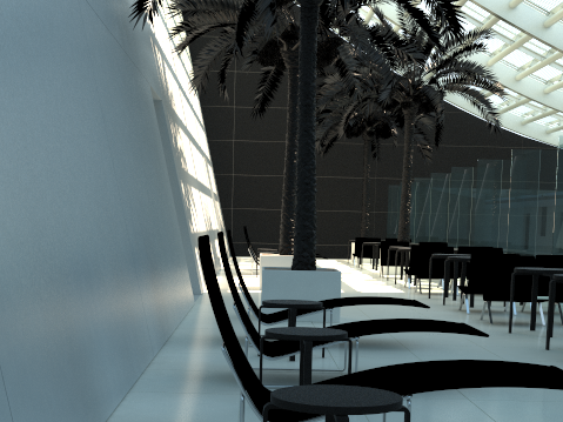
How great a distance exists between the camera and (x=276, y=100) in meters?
38.2

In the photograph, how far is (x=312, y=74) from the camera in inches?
533

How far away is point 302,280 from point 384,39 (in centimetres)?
817

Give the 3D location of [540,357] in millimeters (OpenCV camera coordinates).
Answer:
(2493, 1418, 9849)

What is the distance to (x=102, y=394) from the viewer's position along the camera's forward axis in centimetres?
617

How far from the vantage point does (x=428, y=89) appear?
2569cm

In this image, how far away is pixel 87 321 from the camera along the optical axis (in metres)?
6.20

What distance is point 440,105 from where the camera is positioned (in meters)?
24.9

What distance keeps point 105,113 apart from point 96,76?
32 cm

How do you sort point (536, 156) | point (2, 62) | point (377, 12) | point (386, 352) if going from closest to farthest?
point (2, 62) → point (386, 352) → point (536, 156) → point (377, 12)

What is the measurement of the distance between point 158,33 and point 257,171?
18107 mm

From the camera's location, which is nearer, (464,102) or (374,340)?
(374,340)

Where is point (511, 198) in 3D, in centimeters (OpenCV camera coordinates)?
(413, -20, 1869)

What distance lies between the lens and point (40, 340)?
15.9ft

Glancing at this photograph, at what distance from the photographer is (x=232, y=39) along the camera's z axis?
19048 millimetres

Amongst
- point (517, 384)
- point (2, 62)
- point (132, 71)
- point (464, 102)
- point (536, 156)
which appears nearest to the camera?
point (517, 384)

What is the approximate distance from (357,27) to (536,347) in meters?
8.47

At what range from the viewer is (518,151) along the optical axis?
1870 centimetres

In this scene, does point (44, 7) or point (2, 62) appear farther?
point (44, 7)

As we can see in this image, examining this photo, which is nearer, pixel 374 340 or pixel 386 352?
pixel 386 352

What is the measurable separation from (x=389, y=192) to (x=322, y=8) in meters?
20.5

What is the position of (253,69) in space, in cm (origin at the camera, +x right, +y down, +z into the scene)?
(-104, -504, 3819)

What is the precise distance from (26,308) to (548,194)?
47.8 ft
